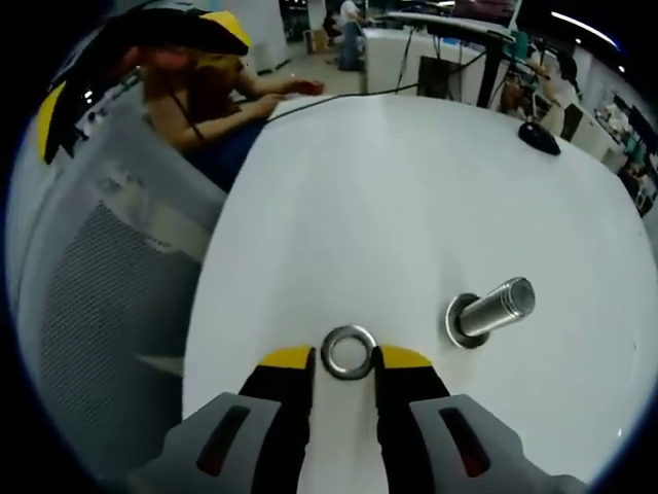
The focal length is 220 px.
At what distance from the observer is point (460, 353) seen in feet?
0.382

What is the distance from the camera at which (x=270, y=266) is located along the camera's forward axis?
0.533ft

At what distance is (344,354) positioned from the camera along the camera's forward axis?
12.6cm

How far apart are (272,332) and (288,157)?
0.185 meters

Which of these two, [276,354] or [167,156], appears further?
[167,156]

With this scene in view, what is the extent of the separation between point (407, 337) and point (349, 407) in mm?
58

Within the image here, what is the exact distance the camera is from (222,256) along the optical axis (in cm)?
17.2

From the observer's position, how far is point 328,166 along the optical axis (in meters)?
0.211

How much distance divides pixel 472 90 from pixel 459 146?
1967 millimetres

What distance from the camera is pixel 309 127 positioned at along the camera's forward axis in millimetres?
259

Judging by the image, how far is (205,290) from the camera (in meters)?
0.157

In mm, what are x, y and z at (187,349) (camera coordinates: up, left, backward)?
(-79, 120, -133)

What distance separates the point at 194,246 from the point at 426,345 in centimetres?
22.9

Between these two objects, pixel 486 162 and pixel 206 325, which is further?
pixel 486 162

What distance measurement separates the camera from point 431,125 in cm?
24.3

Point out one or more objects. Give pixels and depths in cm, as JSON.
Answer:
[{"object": "upright bolt", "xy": [494, 307], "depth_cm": 7.9}, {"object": "washer", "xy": [349, 351], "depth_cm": 12.7}]

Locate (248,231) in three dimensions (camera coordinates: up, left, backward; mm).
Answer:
(18, 78, -182)
